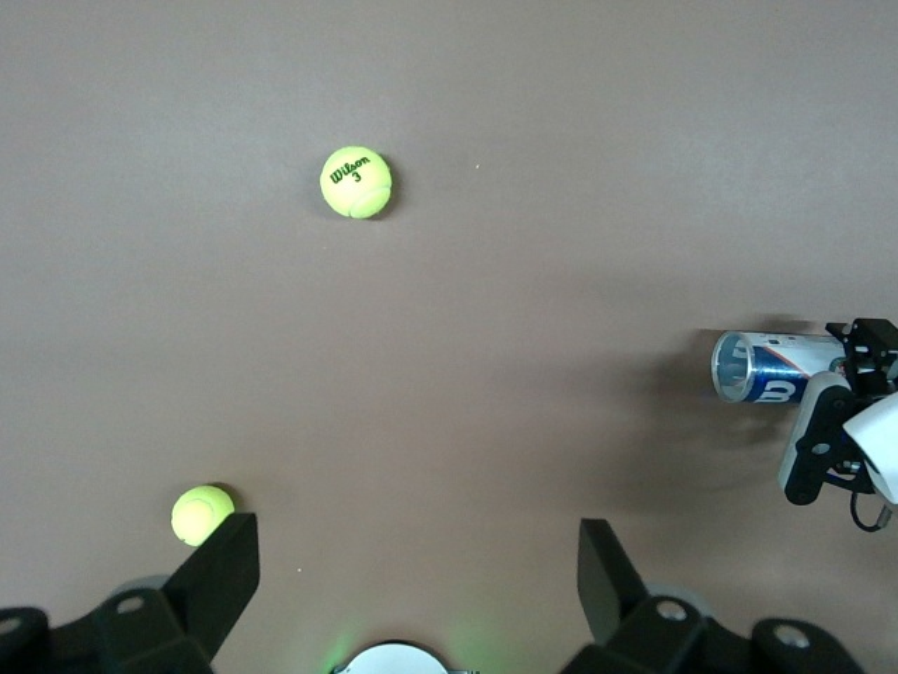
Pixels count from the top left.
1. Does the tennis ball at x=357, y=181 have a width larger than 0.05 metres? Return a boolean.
True
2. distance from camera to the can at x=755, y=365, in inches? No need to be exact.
21 inches from the camera.
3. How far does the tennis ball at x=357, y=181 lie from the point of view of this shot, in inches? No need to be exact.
About 20 inches.
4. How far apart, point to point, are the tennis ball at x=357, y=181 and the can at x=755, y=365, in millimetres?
430 millimetres
